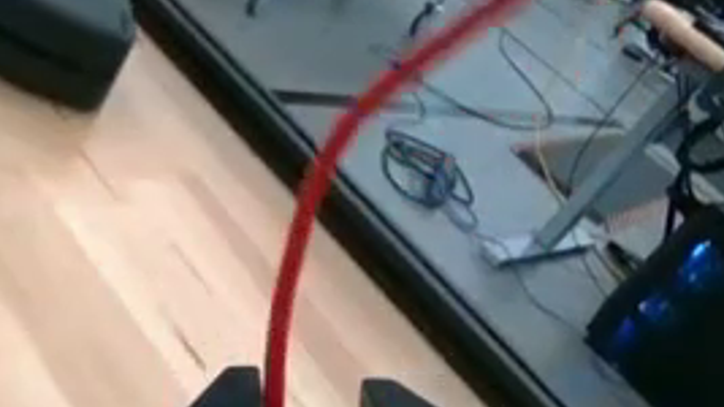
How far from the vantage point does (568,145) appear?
3.636 meters

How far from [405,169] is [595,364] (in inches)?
29.78

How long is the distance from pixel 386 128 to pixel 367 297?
7.961 feet

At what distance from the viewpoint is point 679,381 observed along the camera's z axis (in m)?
2.284

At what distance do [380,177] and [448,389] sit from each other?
2123 mm

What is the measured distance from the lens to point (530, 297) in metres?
2.401

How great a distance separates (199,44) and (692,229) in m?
2.092

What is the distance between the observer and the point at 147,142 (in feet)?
1.256

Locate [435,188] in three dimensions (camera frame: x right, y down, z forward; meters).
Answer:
(0.200, -0.039, 2.633)

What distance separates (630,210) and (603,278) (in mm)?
390

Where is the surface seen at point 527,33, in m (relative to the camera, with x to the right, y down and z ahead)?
(0.787, -0.827, 4.560)

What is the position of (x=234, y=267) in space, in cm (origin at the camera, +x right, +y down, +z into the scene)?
(-5.2, 2.6, 34.7)

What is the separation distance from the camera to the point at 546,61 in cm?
429.1

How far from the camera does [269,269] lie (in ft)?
1.180

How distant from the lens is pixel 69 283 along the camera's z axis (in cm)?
28.1

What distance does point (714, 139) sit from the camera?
2.426 m

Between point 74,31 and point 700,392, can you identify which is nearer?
point 74,31

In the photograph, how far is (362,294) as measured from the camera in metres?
0.388

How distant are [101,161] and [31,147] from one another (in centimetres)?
3.1
